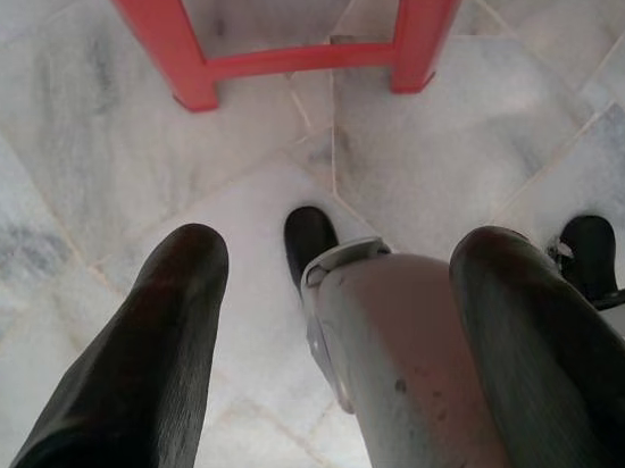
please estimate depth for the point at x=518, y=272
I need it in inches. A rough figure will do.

3 inches

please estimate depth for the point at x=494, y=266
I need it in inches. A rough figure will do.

3 inches

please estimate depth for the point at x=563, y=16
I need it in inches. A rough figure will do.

24 inches

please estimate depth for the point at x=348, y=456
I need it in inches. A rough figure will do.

25 inches

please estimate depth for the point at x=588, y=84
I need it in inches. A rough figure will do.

24 inches

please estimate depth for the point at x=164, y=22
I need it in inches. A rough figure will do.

15 inches

